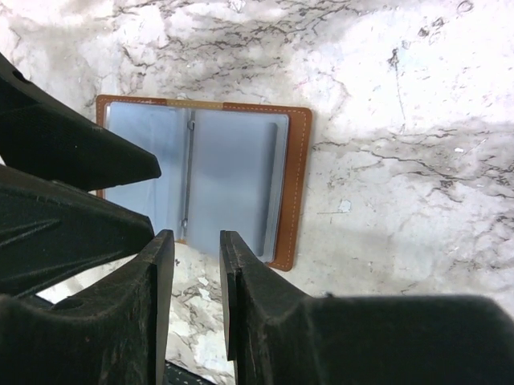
<question>left or right for the card holder at column 222, row 146
Tell me briefly.</question>
<answer>From what I can see, right.</answer>
<question>Would moving the gripper 6 in in its pointing direction leave it still before the card holder at column 222, row 146?</question>
<answer>Nope.</answer>
